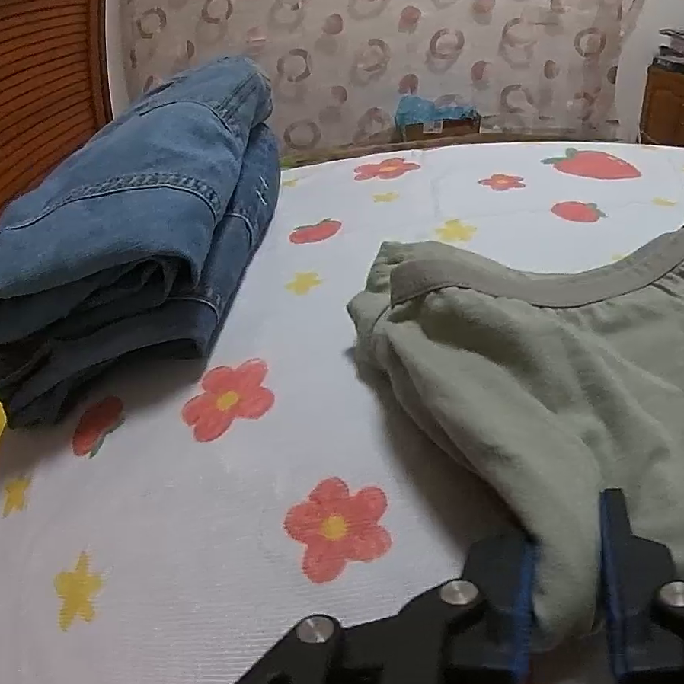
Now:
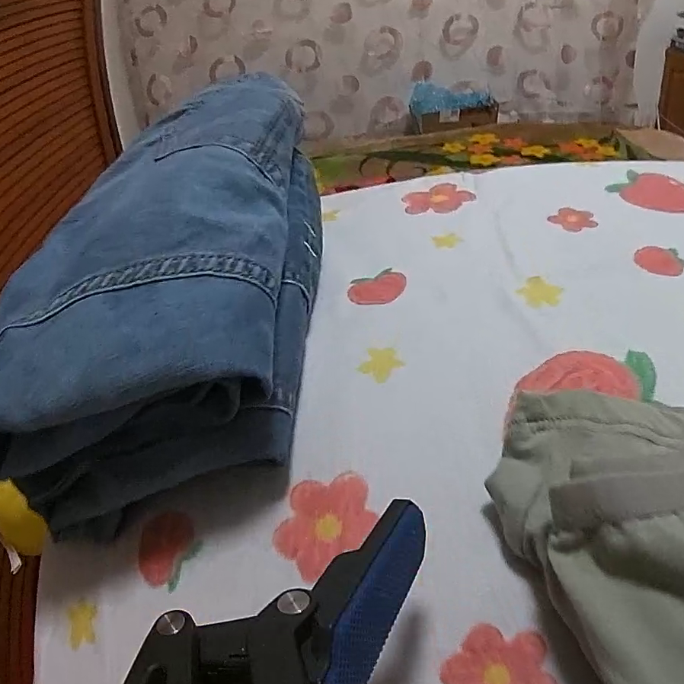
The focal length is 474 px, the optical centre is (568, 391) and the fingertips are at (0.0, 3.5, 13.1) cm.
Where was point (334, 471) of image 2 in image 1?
[244, 358]
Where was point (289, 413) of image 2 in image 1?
[215, 311]
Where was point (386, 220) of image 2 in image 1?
[337, 184]
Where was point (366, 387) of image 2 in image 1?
[287, 299]
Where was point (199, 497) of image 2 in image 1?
[135, 385]
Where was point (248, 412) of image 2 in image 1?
[180, 302]
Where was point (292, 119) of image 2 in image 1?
[256, 88]
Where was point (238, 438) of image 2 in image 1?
[167, 321]
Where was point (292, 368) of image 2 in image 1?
[226, 278]
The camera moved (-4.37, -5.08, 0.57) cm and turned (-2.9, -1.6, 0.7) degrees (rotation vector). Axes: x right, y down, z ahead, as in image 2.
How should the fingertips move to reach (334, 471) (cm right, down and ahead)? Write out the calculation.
Match in image 1: (244, 358)
Lens distortion: too large to triangulate
Depth ≈ 16.3 cm
Right of the camera ≈ -8.9 cm
Down from the camera ≈ 3.0 cm
Offset = (right, down, depth) - fingertips = (-8.9, 3.0, 16.3) - (0.0, 3.5, 13.1) = (-8.9, -0.5, 3.2) cm
Between the fingers? no
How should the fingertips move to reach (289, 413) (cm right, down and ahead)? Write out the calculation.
Match in image 1: (215, 311)
Lens distortion: too large to triangulate
Depth ≈ 16.2 cm
Right of the camera ≈ -10.9 cm
Down from the camera ≈ 0.9 cm
Offset = (right, down, depth) - fingertips = (-10.9, 0.9, 16.2) - (0.0, 3.5, 13.1) = (-10.9, -2.6, 3.1) cm
Between the fingers? no
